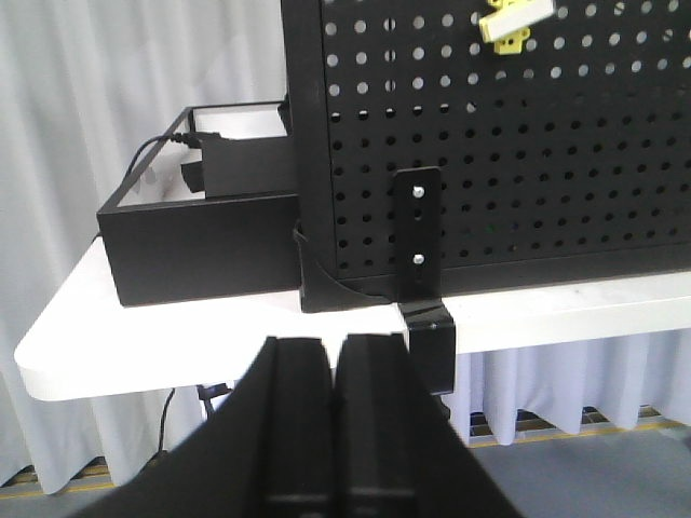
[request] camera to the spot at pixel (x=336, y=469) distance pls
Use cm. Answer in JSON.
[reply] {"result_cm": 7.3}
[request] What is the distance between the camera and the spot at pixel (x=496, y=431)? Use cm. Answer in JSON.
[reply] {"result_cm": 132.8}
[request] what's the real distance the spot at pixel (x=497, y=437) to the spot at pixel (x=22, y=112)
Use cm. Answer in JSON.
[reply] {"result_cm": 126.9}
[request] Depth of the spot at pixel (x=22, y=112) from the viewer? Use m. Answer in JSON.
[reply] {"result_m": 0.977}
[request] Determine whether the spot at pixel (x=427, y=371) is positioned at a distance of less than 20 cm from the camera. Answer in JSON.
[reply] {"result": false}
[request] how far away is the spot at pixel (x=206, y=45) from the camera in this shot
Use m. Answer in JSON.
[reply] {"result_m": 1.016}
